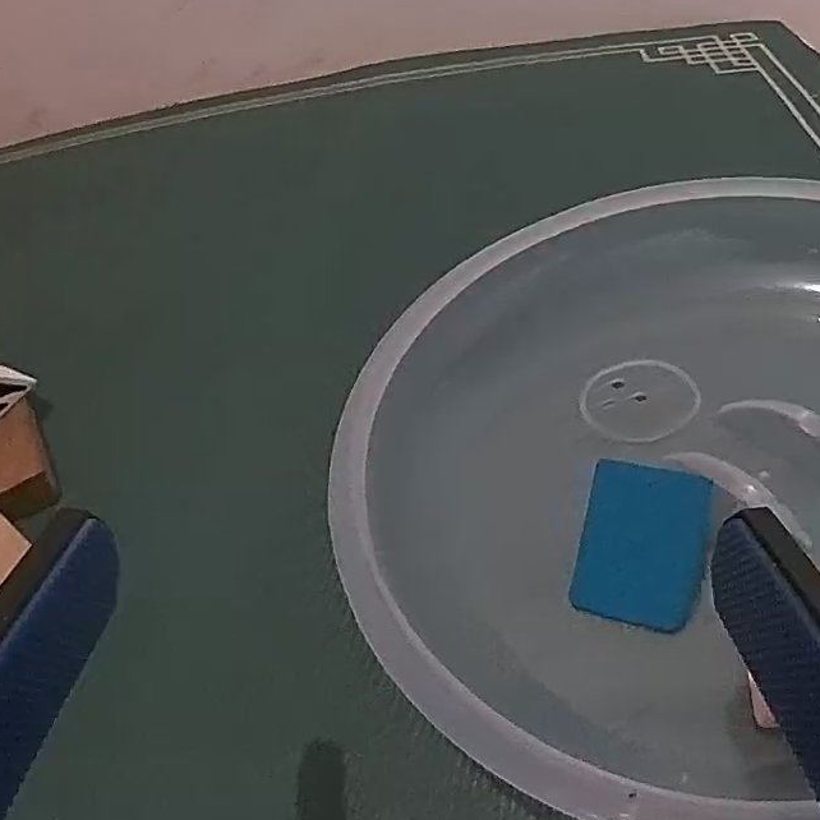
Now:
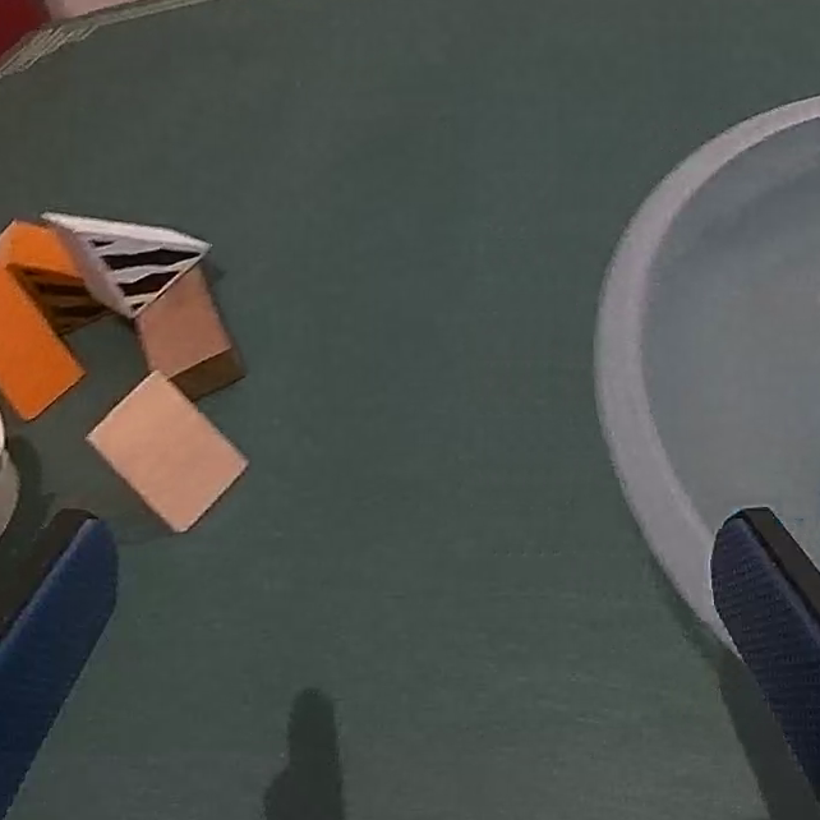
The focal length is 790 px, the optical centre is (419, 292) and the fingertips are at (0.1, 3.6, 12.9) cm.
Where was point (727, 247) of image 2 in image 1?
[485, 356]
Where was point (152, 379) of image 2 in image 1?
out of view
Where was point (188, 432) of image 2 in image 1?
[4, 547]
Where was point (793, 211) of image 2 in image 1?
[556, 317]
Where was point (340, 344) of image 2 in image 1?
[142, 468]
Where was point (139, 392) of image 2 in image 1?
out of view
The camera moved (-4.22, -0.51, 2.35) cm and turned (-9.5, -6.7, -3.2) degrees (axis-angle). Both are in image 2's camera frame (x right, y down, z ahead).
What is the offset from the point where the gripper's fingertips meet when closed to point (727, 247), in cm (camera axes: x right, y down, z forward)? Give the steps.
Match in image 1: (485, 356)
Lens distortion: too large to triangulate
Depth by eye ≈ 22.1 cm
Right of the camera ≈ 9.1 cm
Down from the camera ≈ -1.3 cm
Offset = (right, down, depth) - fingertips = (9.1, -1.3, 22.1) - (0.1, 3.6, 12.9) = (9.0, -4.9, 9.2) cm
Between the fingers? no
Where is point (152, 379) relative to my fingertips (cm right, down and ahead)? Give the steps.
Match in image 1: out of view, so can't triangulate
Depth by eye ≈ 22.1 cm
Right of the camera ≈ -7.8 cm
Down from the camera ≈ 2.6 cm
Offset = (right, down, depth) - fingertips = (-7.8, 2.6, 22.1) - (0.1, 3.6, 12.9) = (-7.9, -1.0, 9.2) cm
Between the fingers? no
